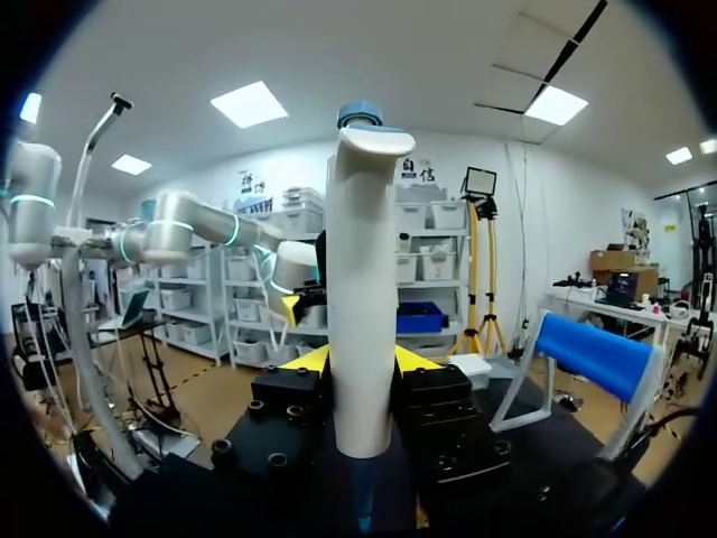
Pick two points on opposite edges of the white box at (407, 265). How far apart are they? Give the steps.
Real size ~ 22.6 cm
Opposite edges: (407, 254), (407, 283)
Apparent size = 283 - 254 = 29 px
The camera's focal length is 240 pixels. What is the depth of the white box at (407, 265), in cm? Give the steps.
Distance = focal length * real size / apparent size = 240 * 22.6 / 29 = 187.0 cm
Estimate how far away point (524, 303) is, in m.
2.200
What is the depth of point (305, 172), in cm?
256.2
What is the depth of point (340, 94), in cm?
177.2
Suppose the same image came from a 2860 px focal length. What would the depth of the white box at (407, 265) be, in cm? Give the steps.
Distance = focal length * real size / apparent size = 2860 * 22.6 / 29 = 2228.8 cm
